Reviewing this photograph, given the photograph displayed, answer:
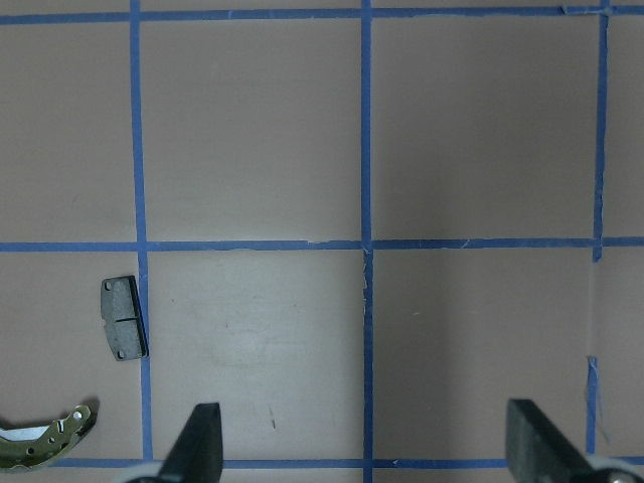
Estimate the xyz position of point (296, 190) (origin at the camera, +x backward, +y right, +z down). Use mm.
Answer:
(-491, -30, -56)

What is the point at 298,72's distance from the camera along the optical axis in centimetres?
48.3

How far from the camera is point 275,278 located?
0.497 meters

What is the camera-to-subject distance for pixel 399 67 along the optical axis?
482mm

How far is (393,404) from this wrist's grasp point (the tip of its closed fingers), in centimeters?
36.8

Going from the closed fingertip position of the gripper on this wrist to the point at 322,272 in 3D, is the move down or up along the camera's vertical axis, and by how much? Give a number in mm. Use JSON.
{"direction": "up", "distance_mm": 27}

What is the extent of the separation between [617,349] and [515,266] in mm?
143

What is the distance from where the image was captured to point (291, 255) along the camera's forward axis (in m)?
0.495

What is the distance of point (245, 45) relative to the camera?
1.581 feet

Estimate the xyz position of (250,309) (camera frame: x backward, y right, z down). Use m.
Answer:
(-0.499, -0.080, 0.071)

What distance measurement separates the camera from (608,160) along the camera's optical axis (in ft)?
1.595

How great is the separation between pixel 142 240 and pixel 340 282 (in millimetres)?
215

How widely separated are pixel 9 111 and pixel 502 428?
624 mm

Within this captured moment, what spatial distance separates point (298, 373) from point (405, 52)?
1.167 feet

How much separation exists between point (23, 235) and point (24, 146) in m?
0.095

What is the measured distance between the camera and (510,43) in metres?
0.479

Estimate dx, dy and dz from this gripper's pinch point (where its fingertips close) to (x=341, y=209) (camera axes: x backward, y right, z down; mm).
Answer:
(-331, 5, -93)

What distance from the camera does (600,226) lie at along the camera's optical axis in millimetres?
490

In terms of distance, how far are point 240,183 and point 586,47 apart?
0.383 metres

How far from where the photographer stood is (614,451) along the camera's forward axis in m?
0.505

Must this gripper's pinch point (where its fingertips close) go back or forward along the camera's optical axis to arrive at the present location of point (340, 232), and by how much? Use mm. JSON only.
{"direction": "forward", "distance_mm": 333}

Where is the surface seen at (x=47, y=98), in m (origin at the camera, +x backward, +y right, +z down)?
(-0.487, -0.290, -0.152)
